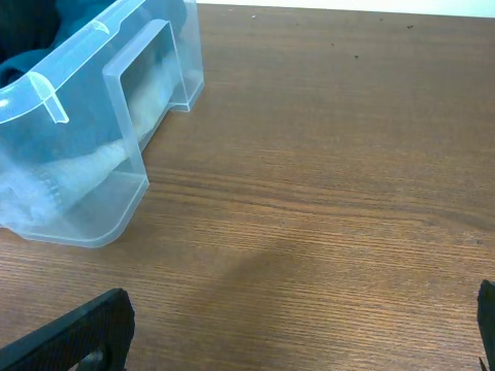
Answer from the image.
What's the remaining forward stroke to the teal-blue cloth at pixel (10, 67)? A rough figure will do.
14 centimetres
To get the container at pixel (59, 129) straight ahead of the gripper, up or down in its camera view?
up
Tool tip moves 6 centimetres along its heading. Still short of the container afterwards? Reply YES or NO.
YES
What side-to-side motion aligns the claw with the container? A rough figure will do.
13 centimetres to the left
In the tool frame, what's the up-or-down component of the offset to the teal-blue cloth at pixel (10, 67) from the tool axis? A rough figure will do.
5 centimetres up
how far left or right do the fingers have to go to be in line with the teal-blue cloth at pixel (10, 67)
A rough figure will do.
17 centimetres to the left
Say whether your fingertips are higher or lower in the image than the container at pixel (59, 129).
lower
